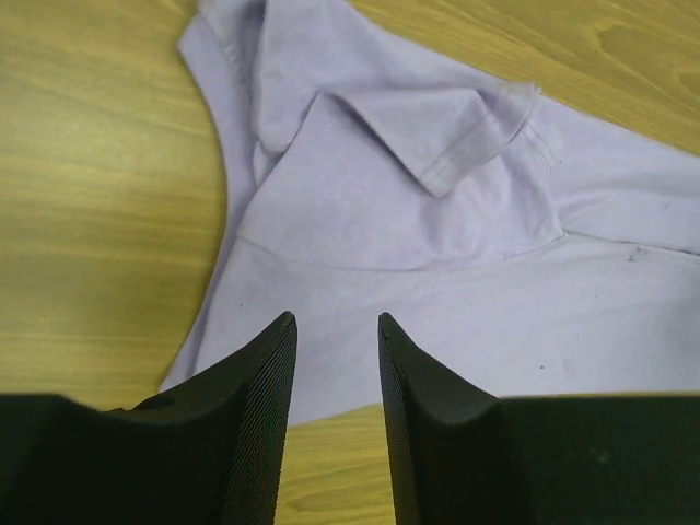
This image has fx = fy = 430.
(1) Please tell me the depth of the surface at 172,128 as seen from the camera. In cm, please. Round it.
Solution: approx. 21 cm
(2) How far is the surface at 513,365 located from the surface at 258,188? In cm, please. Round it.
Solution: approx. 24 cm
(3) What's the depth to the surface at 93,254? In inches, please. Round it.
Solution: approx. 8 in
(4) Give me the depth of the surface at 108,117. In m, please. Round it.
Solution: approx. 0.20 m
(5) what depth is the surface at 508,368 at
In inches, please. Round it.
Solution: approx. 13 in
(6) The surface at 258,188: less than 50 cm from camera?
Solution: yes
